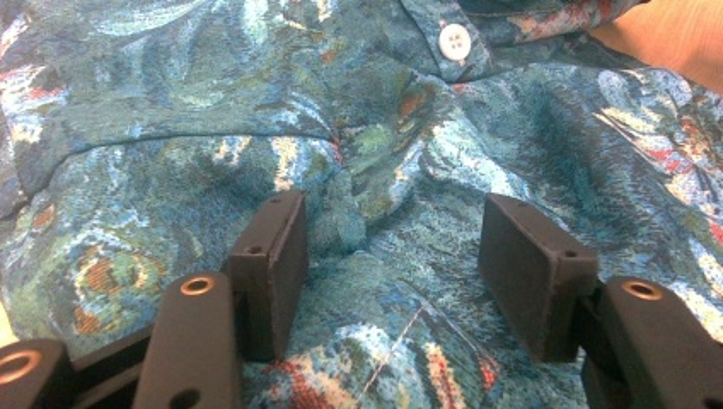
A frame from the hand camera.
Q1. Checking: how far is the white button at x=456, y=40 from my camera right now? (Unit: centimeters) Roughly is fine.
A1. It's 17cm away.

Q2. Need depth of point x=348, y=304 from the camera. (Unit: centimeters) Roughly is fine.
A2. Somewhere near 9cm.

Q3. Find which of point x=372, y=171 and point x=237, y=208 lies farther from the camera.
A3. Point x=372, y=171 is more distant.

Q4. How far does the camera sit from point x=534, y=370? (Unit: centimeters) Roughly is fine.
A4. The depth is 9cm.

